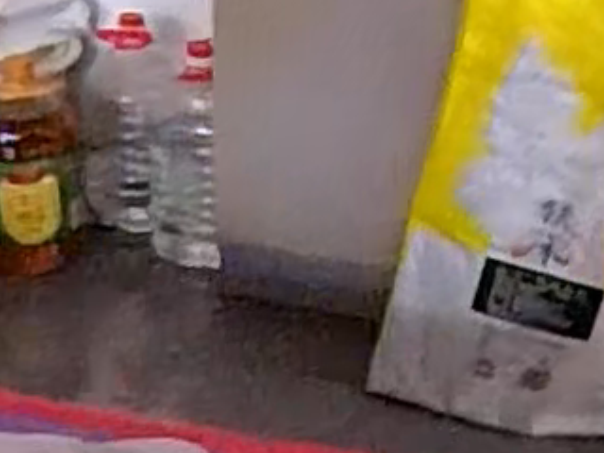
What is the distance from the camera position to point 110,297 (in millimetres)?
1881

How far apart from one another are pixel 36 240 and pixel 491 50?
749 mm

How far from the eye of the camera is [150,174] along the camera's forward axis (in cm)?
180.8

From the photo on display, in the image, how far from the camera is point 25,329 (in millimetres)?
1887

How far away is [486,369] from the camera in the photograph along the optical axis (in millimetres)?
1510

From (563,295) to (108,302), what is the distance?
71.9cm

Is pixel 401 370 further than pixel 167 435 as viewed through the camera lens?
Yes

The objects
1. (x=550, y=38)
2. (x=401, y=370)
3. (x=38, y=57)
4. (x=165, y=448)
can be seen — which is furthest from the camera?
(x=38, y=57)

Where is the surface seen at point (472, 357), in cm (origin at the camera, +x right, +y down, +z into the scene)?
(20.2, 15.5, 151.0)

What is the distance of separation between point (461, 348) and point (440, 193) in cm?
18.8

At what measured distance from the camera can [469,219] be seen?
147.3 centimetres

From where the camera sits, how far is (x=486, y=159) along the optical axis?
4.781 ft

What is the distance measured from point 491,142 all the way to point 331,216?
57.5cm

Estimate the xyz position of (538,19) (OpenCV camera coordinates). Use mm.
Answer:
(260, -227, 1412)

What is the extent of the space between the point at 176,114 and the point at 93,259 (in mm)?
257

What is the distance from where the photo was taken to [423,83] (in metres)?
1.929

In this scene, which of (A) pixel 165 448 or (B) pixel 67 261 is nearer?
(A) pixel 165 448

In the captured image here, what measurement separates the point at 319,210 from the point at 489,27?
24.23 inches

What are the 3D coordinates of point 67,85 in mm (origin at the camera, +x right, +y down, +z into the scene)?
(-334, -200, 1814)

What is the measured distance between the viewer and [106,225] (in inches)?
72.97

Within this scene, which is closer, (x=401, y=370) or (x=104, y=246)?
(x=401, y=370)

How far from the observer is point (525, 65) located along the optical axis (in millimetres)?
1431

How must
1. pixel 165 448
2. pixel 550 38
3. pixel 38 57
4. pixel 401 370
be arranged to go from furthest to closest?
1. pixel 38 57
2. pixel 401 370
3. pixel 550 38
4. pixel 165 448
